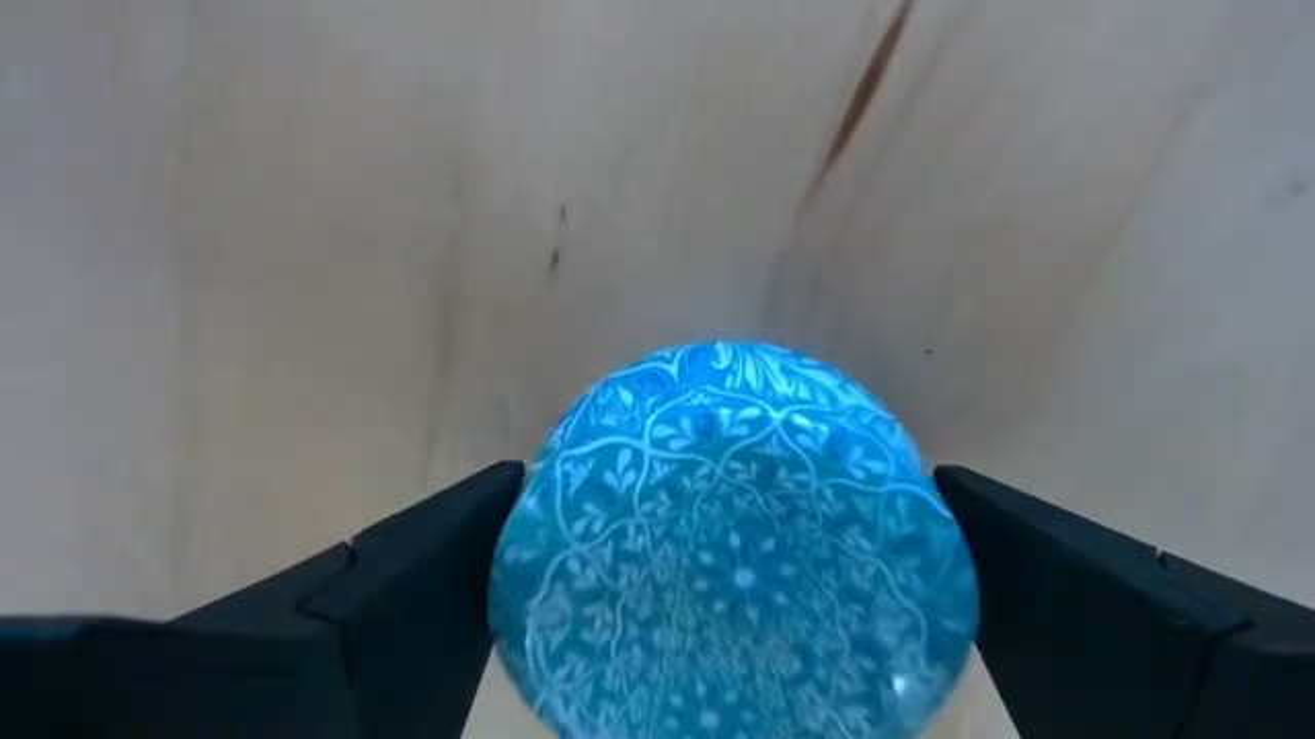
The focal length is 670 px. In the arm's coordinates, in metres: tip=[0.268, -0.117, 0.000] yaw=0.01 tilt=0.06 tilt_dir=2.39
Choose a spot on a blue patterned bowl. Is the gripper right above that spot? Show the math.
Blue patterned bowl: at (732, 538)
Spot straight below the gripper: (725, 492)
Gap right in the picture ≈ -0.001 m
Gap up in the picture ≈ 0.009 m (measured parallel to the ground, though from here the point appears below the landing spot)
Picture right, in the arm's axes = (cos(yaw), sin(yaw)) = (cos(0.01), sin(0.01)) = (1.000, 0.010)
Picture up, in the arm's axes = (-sin(yaw), cos(yaw)) = (-0.010, 1.000)
Move = gap right × picture right + gap up × picture up = -0.001 × (1.000, 0.010) + 0.009 × (-0.010, 1.000) = (-0.001, 0.009) m
Target = tip + move = (0.268, -0.117) + (-0.001, 0.009) = (0.267, -0.108) m
Length of the move = √((-0.001)² + 0.009²) = 0.009 m
Lined up (within 0.02 m)? 0.009 < 0.02, so yes
